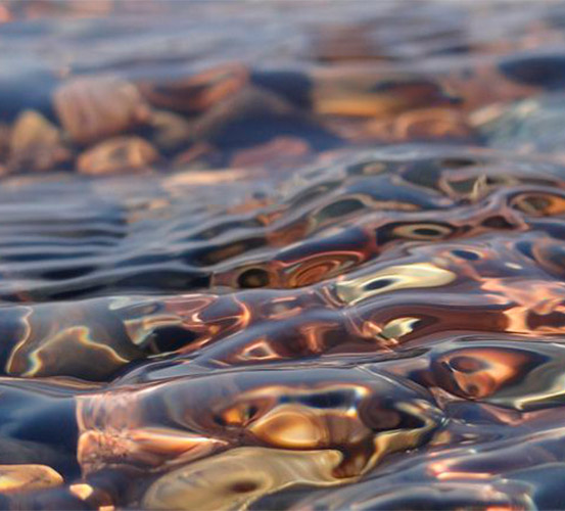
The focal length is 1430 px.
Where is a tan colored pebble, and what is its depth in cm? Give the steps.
Pixel: (99, 107)
Edge pixels: (55, 108), (148, 106)
Apparent size = sqrt((148 - 55)^2 + (108 - 106)^2) = 93 px
Physical size ≈ 7.0 cm
Distance = focal length * physical size / apparent size = 1430 * 7.0 / 93 = 107.6 cm
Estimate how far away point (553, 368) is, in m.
0.673
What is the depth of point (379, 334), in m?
0.704
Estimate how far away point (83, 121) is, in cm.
106.4
